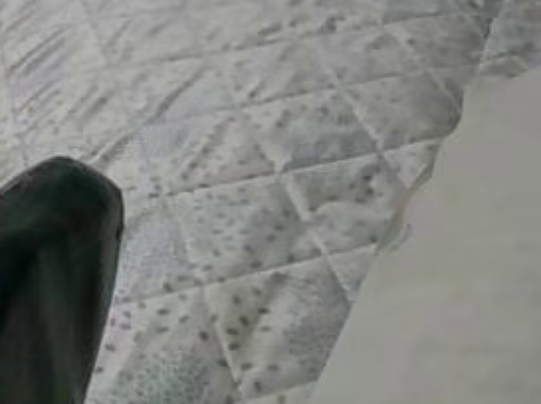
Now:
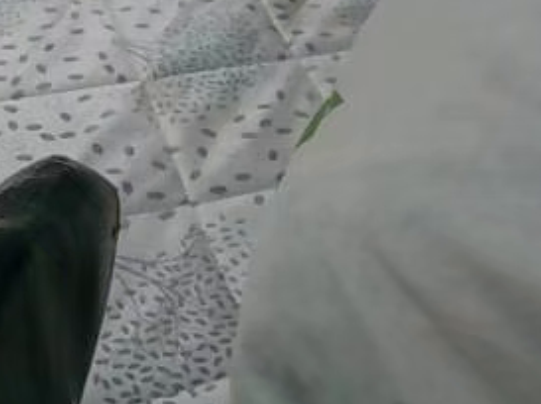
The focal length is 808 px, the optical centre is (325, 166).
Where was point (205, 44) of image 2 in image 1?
[155, 391]
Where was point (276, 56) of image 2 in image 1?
[223, 401]
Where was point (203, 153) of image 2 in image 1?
out of view
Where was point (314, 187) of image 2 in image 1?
out of view
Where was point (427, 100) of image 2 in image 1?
out of view
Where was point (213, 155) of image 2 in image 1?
out of view
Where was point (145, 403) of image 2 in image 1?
out of view
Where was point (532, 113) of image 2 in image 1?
out of view
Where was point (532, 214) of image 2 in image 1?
out of view
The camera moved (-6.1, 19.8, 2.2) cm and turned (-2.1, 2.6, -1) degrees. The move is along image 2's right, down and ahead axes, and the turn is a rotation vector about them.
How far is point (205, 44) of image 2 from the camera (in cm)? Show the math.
Match in image 1: (155, 391)
Lens distortion: small
With the camera's turn undone = (155, 391) rotated by (2.1, -2.6, 1) degrees = (114, 358)
Disparity in y = 358 - 44 = 314 px
Pixels from centre = 358 - 166 = 192 px
Depth = (focal length · move down - pixels from centre · move ahead) / disparity = (808 · 19.8 - 192 · 2.2) / 314 = (15998.4 - 422.4) / 314 = 15576 / 314 = 49.6 cm
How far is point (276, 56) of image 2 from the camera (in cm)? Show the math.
Match in image 1: (223, 401)
Lens distortion: small
With the camera's turn undone = (223, 401) rotated by (2.1, -2.6, 1) degrees = (183, 369)
Disparity in y = 369 - 56 = 313 px
Pixels from centre = 369 - 166 = 203 px
Depth = (focal length · move down - pixels from centre · move ahead) / disparity = (808 · 19.8 - 203 · 2.2) / 313 = (15998.4 - 446.6) / 313 = 15551.8 / 313 = 49.7 cm
